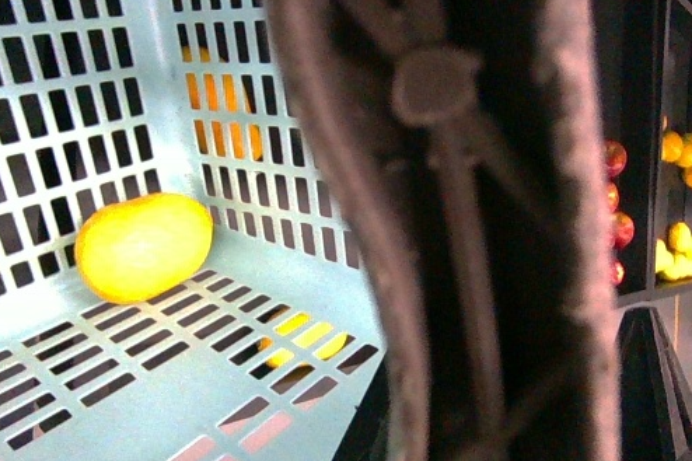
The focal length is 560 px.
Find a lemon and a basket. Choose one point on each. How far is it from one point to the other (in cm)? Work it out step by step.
Lemon: at (140, 245), depth: about 29.6 cm
Basket: at (107, 66), depth: about 30.0 cm
Offset across the image: about 9.9 cm
Depth offset = 30.0 - 29.6 = 0.4 cm
Distance = sqrt(offset across the image^2 + depth offset^2) = sqrt(9.9^2 + 0.4^2) = 9.9 cm
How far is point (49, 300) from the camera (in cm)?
29.8
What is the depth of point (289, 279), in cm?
31.9
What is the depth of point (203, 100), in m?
0.311
